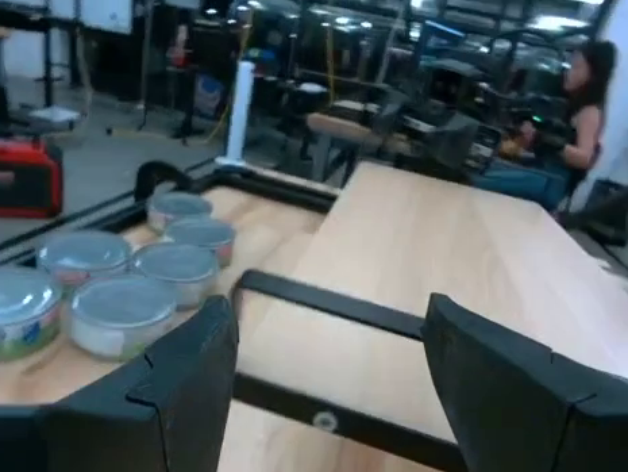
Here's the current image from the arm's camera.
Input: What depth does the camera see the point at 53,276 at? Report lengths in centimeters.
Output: 35.5 cm.
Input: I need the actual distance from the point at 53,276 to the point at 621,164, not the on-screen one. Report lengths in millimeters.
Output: 3993 mm.
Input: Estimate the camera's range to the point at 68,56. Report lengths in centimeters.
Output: 412.0 cm.
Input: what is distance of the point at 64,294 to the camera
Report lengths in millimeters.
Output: 345 mm.
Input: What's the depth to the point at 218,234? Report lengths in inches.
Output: 19.6 in.
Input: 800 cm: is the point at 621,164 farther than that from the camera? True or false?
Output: False.
